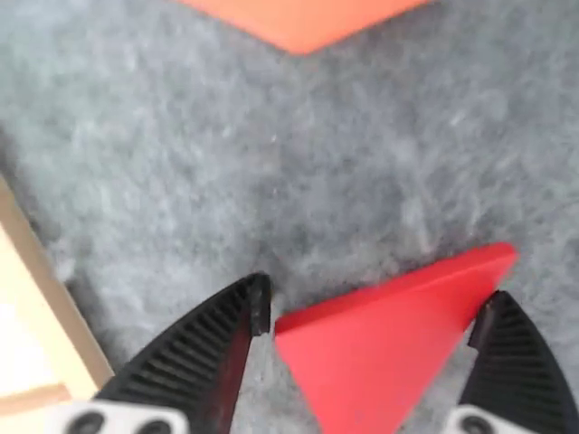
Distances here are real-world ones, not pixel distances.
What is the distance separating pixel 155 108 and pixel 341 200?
0.181 ft

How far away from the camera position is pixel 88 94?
105 millimetres

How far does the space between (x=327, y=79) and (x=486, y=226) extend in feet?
0.20

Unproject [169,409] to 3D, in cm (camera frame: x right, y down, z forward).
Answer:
(-2.1, 3.7, 7.7)

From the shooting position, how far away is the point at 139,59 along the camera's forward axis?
0.10 m

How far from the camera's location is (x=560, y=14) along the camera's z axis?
9.5 centimetres

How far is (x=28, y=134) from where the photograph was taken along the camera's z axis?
0.360 ft

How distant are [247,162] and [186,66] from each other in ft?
0.09

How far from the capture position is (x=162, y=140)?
109 millimetres

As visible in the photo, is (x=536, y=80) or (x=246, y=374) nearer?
(x=536, y=80)

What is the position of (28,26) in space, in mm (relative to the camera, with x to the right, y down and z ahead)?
(-62, -45, 99)

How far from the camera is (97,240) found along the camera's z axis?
0.398 feet

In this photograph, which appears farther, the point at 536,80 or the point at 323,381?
the point at 323,381

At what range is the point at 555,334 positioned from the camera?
12.9 cm

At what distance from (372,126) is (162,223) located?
6.5 cm

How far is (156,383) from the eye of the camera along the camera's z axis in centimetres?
8.2

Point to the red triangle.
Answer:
(389,363)

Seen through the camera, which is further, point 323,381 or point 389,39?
point 323,381
